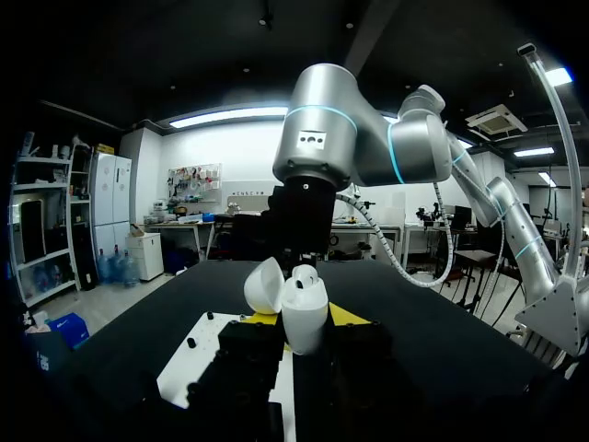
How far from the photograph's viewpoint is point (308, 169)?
193 millimetres

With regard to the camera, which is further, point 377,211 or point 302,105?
point 377,211

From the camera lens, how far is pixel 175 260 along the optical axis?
2.306 metres

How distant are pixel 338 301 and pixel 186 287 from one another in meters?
0.368

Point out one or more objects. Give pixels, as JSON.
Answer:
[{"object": "earbud case", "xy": [304, 308]}]

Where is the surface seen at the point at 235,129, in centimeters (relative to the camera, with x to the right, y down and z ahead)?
(-128.1, -180.1, 290.5)

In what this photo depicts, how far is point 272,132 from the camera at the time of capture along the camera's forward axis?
2.961 m

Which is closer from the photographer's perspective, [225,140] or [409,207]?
[225,140]

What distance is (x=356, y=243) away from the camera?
3153 millimetres

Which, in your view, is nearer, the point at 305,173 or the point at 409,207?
the point at 305,173

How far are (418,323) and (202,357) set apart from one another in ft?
1.129

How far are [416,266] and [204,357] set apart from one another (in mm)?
3549

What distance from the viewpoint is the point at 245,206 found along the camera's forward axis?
2.946 m

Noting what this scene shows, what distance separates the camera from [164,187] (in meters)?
2.877

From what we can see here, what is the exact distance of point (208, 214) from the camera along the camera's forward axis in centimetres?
253.5

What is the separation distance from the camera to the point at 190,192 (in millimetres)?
2895

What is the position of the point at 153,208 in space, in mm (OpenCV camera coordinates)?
(-2838, -426, 2713)

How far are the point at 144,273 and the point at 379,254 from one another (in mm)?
3572
